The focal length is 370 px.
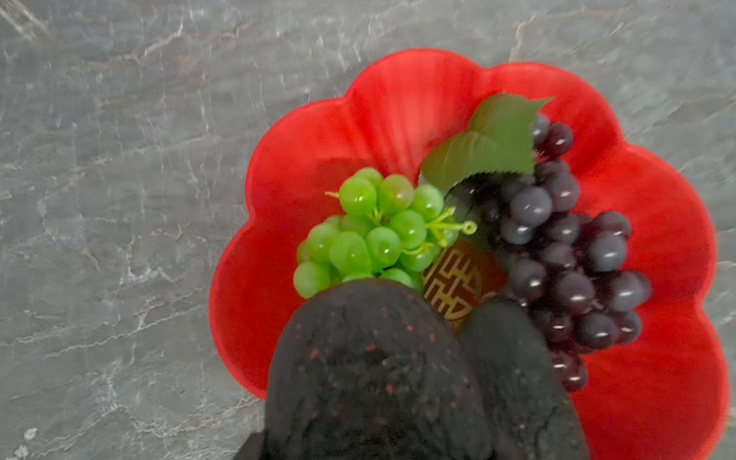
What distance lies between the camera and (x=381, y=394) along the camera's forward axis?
0.07m

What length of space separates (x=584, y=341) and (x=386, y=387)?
0.454 feet

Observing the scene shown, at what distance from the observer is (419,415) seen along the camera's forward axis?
0.242ft

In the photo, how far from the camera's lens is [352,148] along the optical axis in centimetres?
24.1

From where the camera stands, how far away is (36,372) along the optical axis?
226mm

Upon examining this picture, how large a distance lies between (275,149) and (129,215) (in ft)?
0.41

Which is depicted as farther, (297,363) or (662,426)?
(662,426)

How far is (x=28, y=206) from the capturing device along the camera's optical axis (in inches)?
10.38

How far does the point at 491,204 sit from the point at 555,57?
16.2 centimetres

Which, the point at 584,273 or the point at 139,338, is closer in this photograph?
the point at 584,273

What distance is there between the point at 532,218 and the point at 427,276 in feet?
0.26

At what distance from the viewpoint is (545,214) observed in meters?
0.17

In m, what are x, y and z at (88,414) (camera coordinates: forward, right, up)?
(0.217, -0.165, -0.102)

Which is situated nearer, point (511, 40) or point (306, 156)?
point (306, 156)

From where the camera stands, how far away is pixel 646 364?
0.19 m

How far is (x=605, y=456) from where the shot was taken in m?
0.17

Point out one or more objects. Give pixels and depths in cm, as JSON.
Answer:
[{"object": "dark bumpy avocado", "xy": [368, 365], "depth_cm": 7.7}, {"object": "red fruit bowl", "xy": [651, 421], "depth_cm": 17.5}, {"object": "green leaf", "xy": [495, 140], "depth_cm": 19.5}, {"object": "round gold emblem", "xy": [451, 284], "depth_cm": 23.2}]

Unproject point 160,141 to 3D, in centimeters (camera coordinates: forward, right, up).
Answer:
(27.9, -15.3, 6.1)
